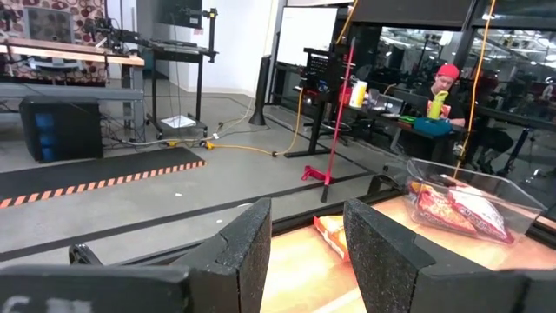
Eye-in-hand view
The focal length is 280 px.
Distance from the point at <487, 229> to the point at <46, 243>? Report lengths in cm. Leave out the unit.
186
What's the front-to-back distance from the point at <93, 93> to the point at <254, 63>, relative to the camera? Report lengths in cm. Leave out the unit.
202
Need depth of the point at <286, 36> from the camera. Report lengths in cm. Leave out the unit.
374
Estimate the distance from the camera to the point at <487, 229>. Report lengths in cm. Leave out the unit.
56
